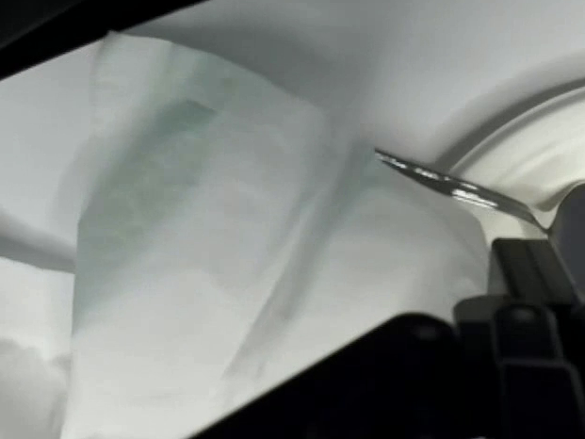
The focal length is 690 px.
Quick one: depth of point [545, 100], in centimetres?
24.3 cm, roughly.
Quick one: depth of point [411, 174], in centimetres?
23.8 cm, roughly.
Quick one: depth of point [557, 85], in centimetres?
24.2 cm, roughly.
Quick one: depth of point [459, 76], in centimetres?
24.3 cm, roughly.
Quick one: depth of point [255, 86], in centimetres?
23.3 cm, roughly.
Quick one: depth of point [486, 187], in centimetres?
23.4 cm, roughly.
